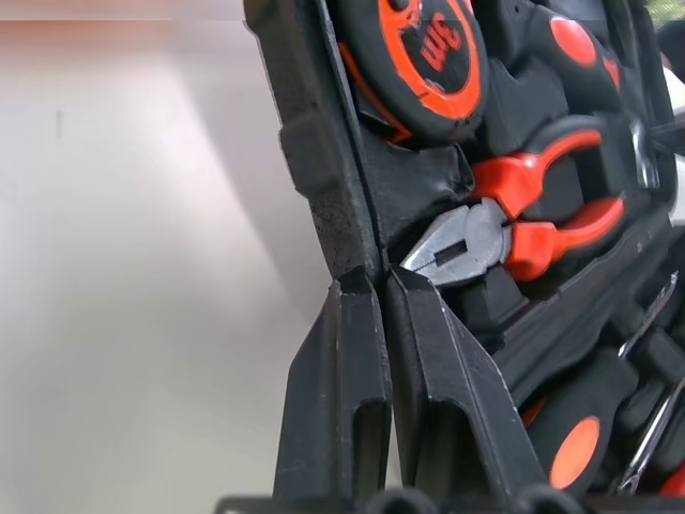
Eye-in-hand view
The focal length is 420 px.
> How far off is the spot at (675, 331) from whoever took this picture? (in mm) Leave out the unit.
197
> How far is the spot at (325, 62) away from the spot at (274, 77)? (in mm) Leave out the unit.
14
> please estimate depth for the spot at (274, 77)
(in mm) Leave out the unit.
100
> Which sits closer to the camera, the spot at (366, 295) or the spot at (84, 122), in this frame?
spot at (366, 295)
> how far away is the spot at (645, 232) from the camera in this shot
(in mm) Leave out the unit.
181
